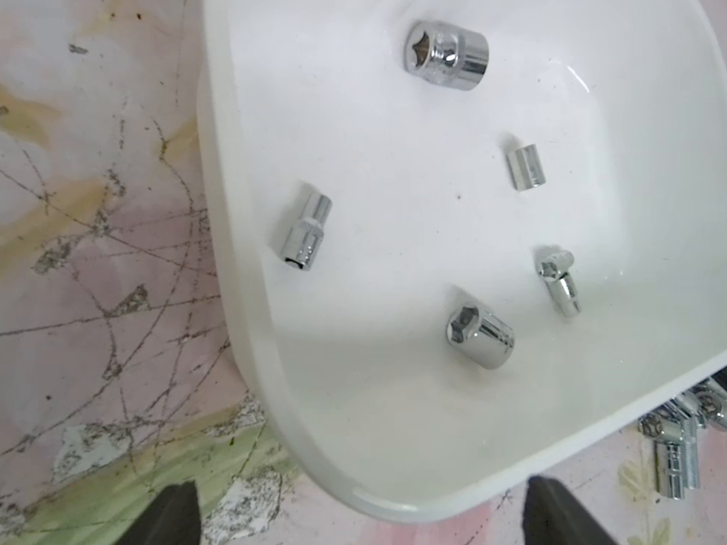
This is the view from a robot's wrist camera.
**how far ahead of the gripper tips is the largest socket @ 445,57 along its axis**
15.8 cm ahead.

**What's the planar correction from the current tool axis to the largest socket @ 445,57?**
Shift 3.5 cm right and 5.4 cm up.

